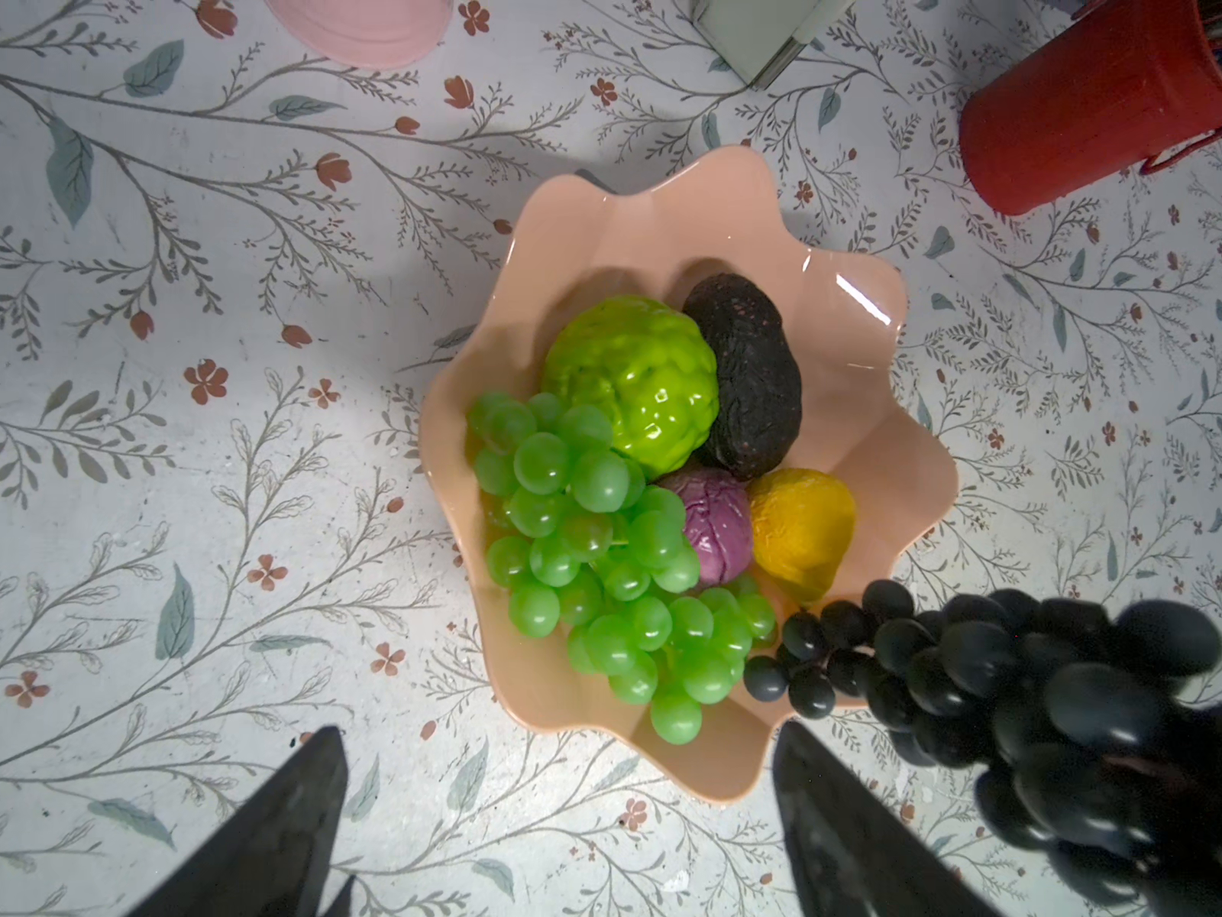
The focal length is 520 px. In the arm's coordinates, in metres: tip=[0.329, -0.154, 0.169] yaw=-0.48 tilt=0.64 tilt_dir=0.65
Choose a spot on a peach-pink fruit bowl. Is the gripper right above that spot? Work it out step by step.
Peach-pink fruit bowl: at (594, 243)
Going straight down, the gripper lands at: (450, 611)
Gap right in the picture: about 0.053 m
Gap up in the picture: about 0.152 m
Picture right, in the arm's axes = (cos(yaw), sin(yaw)) = (cos(-0.48), sin(-0.48)) = (0.887, -0.462)
Picture up, in the arm's axes = (-sin(yaw), cos(yaw)) = (0.462, 0.887)
Move = gap right * picture right + gap up * picture up = 0.053 * (0.887, -0.462) + 0.152 * (0.462, 0.887) = (0.117, 0.110) m
Goal = tip + move = (0.329, -0.154) + (0.117, 0.110) = (0.446, -0.044) m
Length of the move = sqrt(0.117^2 + 0.110^2) = 0.161 m
Lined up (within 0.02 m)? 0.161 >= 0.02, so no
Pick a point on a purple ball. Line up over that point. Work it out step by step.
Purple ball: at (717, 501)
Going straight down, the gripper lands at: (450, 611)
Gap right in the picture: about 0.103 m
Gap up in the picture: about 0.047 m
Picture right, in the arm's axes = (cos(yaw), sin(yaw)) = (cos(-0.48), sin(-0.48)) = (0.887, -0.462)
Picture up, in the arm's axes = (-sin(yaw), cos(yaw)) = (0.462, 0.887)
Move = gap right * picture right + gap up * picture up = 0.103 * (0.887, -0.462) + 0.047 * (0.462, 0.887) = (0.113, -0.006) m
Goal = tip + move = (0.329, -0.154) + (0.113, -0.006) = (0.442, -0.160) m
Length of the move = sqrt(0.113^2 + (-0.006)^2) = 0.113 m
Lined up before moving (within 0.02 m)? 0.113 >= 0.02, so no
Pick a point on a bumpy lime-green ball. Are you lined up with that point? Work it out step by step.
Bumpy lime-green ball: at (630, 361)
Going straight down, the gripper lands at: (450, 611)
Gap right in the picture: about 0.054 m
Gap up in the picture: about 0.095 m
Picture right, in the arm's axes = (cos(yaw), sin(yaw)) = (cos(-0.48), sin(-0.48)) = (0.887, -0.462)
Picture up, in the arm's axes = (-sin(yaw), cos(yaw)) = (0.462, 0.887)
Move = gap right * picture right + gap up * picture up = 0.054 * (0.887, -0.462) + 0.095 * (0.462, 0.887) = (0.092, 0.059) m
Goal = tip + move = (0.329, -0.154) + (0.092, 0.059) = (0.421, -0.095) m
Length of the move = sqrt(0.092^2 + 0.059^2) = 0.109 m
Lined up (within 0.02 m)? 0.109 >= 0.02, so no
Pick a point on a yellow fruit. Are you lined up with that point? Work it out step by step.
Yellow fruit: at (803, 510)
Going straight down, the gripper lands at: (450, 611)
Gap right in the picture: about 0.148 m
Gap up in the picture: about 0.043 m
Picture right, in the arm's axes = (cos(yaw), sin(yaw)) = (cos(-0.48), sin(-0.48)) = (0.887, -0.462)
Picture up, in the arm's axes = (-sin(yaw), cos(yaw)) = (0.462, 0.887)
Move = gap right * picture right + gap up * picture up = 0.148 * (0.887, -0.462) + 0.043 * (0.462, 0.887) = (0.151, -0.030) m
Goal = tip + move = (0.329, -0.154) + (0.151, -0.030) = (0.480, -0.184) m
Length of the move = sqrt(0.151^2 + (-0.030)^2) = 0.154 m
Lined up (within 0.02 m)? 0.154 >= 0.02, so no
